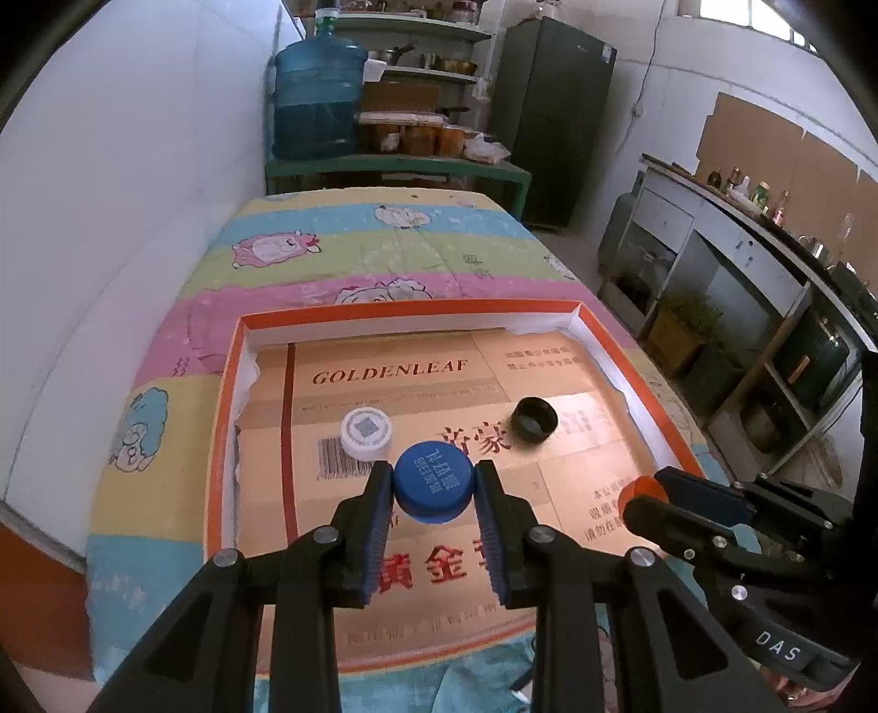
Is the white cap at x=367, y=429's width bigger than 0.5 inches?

Yes.

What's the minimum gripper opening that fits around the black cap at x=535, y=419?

Just about 1.2 inches.

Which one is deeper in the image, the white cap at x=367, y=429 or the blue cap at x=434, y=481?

The white cap is further.

